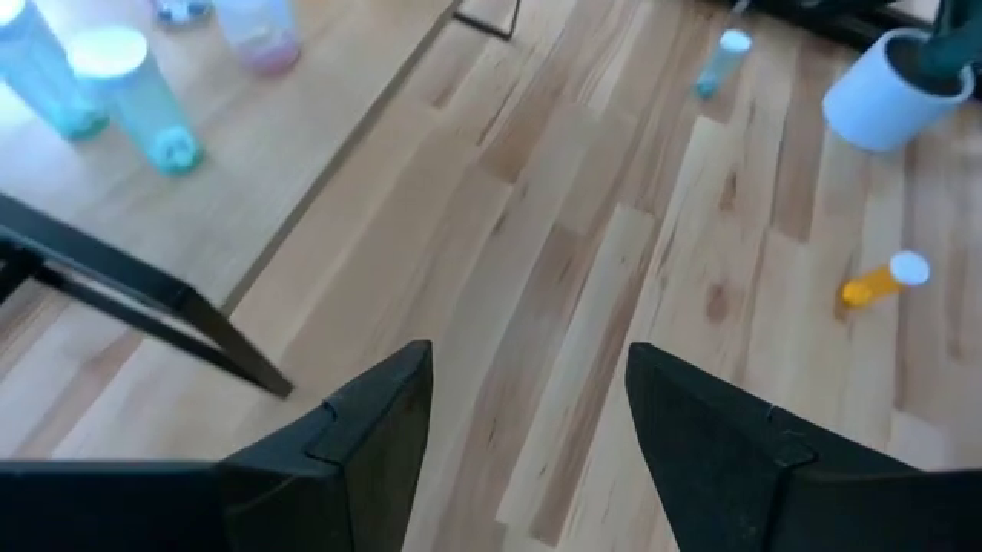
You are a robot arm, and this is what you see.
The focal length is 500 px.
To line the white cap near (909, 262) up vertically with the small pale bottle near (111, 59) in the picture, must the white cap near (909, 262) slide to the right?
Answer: No
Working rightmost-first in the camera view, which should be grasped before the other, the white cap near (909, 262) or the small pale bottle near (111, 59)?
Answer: The white cap
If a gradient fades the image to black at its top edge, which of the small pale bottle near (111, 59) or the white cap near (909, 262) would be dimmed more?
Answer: The small pale bottle
